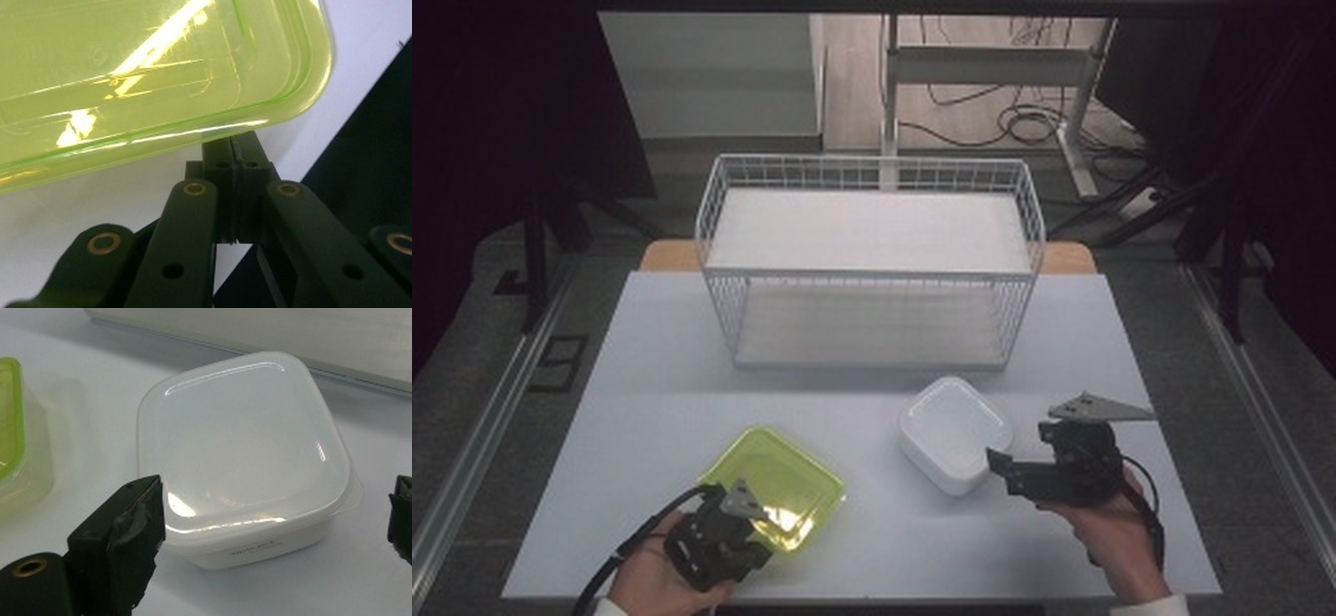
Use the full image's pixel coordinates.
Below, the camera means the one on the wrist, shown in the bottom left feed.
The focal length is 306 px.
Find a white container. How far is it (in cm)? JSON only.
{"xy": [241, 440], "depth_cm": 17.1}
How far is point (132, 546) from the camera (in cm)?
7.4
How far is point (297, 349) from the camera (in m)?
0.28
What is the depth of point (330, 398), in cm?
26.3
